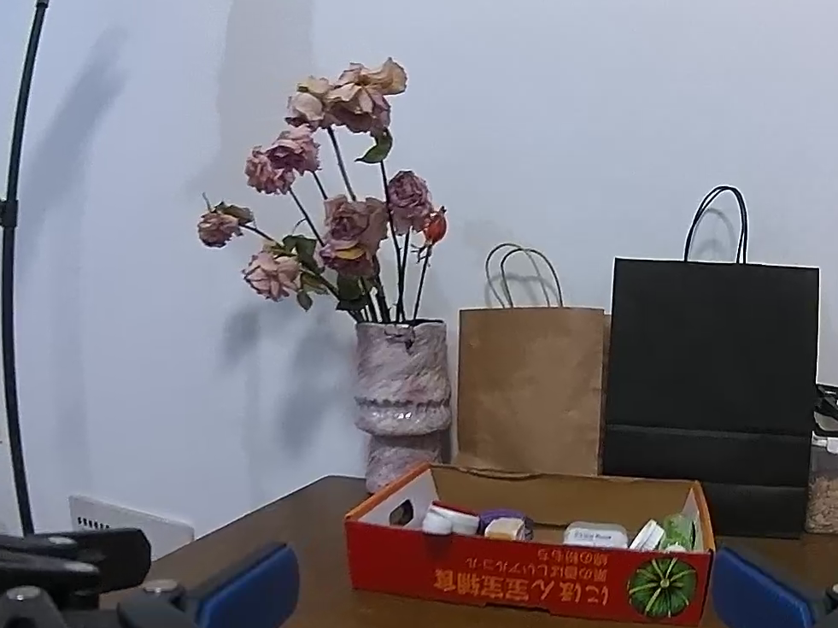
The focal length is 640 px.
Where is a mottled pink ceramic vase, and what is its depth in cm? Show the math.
Position in the image: (403, 396)
Endpoints: (356, 406), (450, 405)
Size in the image = sqrt((450 - 356)^2 + (406 - 405)^2) = 94 px
Actual size ≈ 12.4 cm
Distance = focal length * actual size / size in the image = 640 * 12.4 / 94 = 84.4 cm
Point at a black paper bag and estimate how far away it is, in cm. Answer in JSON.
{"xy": [712, 346], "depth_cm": 71.0}
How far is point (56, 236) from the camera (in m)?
1.118
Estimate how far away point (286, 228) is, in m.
0.948
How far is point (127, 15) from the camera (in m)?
1.000
